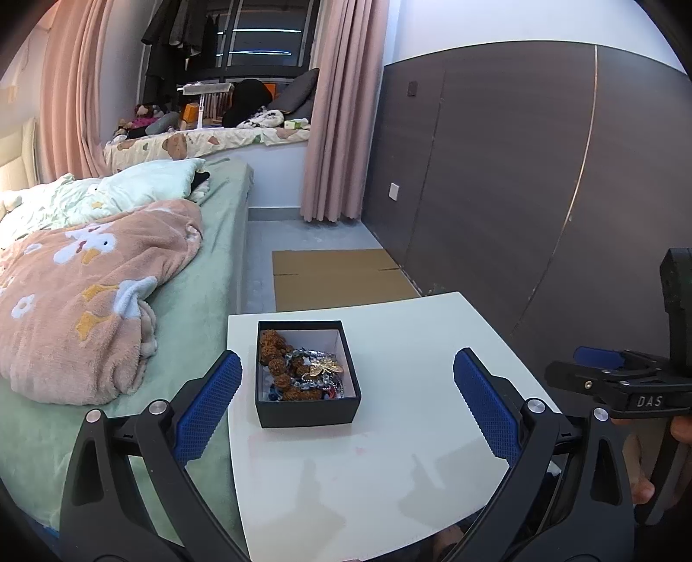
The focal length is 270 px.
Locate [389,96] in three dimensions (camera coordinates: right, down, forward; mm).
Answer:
(273, -1139, 1376)

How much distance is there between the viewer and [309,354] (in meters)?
0.322

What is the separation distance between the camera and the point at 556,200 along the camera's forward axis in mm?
552

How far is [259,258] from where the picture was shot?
1368mm

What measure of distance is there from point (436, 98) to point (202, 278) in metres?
1.212

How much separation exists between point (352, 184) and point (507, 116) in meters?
1.174

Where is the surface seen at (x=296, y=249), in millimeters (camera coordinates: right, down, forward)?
(-285, -158, 1488)

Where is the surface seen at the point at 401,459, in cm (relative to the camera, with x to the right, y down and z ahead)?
(5.9, 19.8, 23.6)

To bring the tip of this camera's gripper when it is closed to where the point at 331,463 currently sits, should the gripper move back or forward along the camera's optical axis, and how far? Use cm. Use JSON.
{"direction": "forward", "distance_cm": 9.5}

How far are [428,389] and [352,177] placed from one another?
1.587m

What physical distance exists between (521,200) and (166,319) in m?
0.948

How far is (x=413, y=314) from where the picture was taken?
17.63 inches

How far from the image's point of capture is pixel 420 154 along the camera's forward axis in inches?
46.40

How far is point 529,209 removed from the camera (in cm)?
65.3

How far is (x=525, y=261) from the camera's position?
0.685 metres

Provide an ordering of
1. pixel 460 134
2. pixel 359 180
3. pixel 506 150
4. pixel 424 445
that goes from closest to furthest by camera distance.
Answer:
pixel 424 445 < pixel 506 150 < pixel 460 134 < pixel 359 180

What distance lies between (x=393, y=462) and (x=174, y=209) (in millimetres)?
687

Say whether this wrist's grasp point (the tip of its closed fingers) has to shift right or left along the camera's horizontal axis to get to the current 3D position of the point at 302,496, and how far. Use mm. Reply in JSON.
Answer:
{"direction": "left", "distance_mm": 42}

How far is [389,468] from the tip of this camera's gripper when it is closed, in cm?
19.7

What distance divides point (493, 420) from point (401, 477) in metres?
0.216

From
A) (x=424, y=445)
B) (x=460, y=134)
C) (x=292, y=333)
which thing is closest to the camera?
(x=424, y=445)

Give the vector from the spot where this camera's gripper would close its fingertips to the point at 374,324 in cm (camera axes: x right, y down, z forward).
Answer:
(4.5, 3.9, 28.8)

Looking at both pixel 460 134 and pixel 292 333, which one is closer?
pixel 292 333

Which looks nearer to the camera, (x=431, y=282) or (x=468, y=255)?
(x=468, y=255)

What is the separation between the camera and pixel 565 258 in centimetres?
54.7

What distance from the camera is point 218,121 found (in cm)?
166.0

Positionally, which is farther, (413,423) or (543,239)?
(543,239)
